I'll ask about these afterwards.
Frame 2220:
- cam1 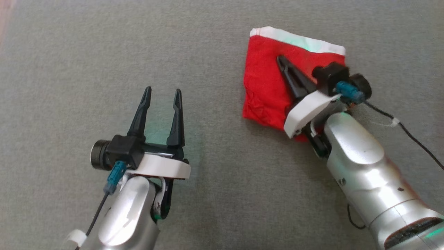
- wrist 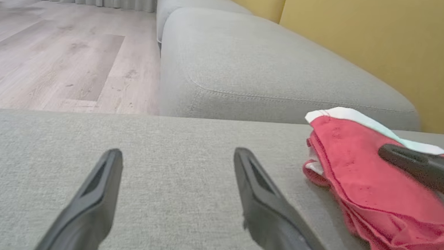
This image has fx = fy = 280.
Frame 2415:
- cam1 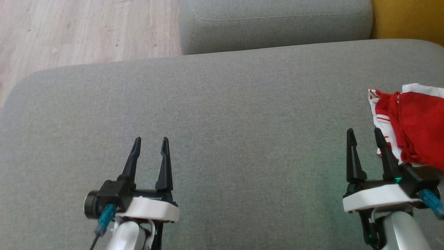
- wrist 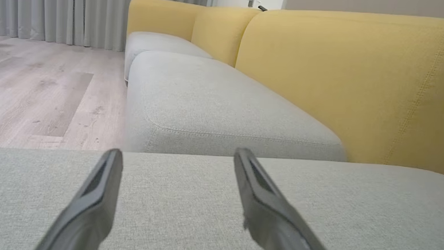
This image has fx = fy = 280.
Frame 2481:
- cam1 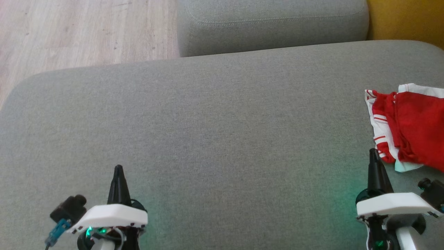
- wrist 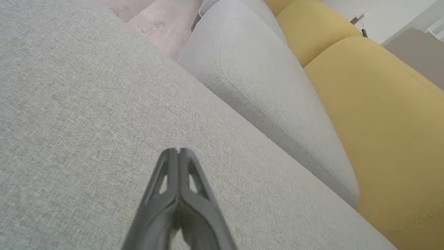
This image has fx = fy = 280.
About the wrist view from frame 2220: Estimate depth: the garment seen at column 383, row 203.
~184 mm.
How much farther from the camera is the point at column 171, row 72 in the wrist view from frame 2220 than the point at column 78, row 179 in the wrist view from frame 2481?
604 mm.
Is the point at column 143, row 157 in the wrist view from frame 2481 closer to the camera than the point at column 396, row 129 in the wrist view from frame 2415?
Yes.
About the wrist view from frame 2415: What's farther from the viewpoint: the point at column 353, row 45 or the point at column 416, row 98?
The point at column 353, row 45.
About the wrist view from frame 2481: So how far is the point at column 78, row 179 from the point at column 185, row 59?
~726 mm.
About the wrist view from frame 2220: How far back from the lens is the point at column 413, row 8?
~804 mm.
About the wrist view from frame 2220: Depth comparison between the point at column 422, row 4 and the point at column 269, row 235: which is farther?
The point at column 422, row 4.
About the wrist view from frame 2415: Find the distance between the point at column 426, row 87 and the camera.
~708 mm.
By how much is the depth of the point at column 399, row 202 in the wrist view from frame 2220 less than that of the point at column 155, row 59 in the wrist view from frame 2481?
147 mm.
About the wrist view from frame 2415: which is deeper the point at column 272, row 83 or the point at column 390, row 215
The point at column 272, row 83.
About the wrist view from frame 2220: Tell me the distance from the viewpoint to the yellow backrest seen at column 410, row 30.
~801 mm.
